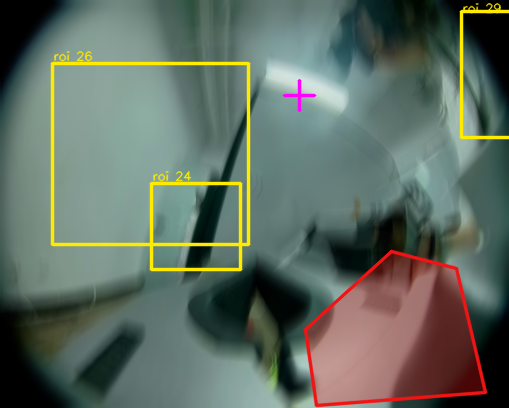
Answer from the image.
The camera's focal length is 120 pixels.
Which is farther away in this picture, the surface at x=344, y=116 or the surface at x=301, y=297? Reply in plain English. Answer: Between the surface at x=301, y=297 and the surface at x=344, y=116, the one that lies farther from the camera is the surface at x=344, y=116.
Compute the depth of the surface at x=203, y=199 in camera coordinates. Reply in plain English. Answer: The camera is separated from the surface at x=203, y=199 by 23.6 centimetres.
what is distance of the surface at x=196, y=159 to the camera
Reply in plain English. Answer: The estimated depth of the surface at x=196, y=159 from the camera is 238.0 centimetres.
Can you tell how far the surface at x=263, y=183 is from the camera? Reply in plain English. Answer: The camera sees the surface at x=263, y=183 at a depth of 28.9 centimetres.
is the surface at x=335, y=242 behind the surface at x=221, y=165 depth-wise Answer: No
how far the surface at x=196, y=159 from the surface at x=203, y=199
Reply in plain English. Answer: From the surface at x=196, y=159 to the surface at x=203, y=199 it is 260.2 centimetres.
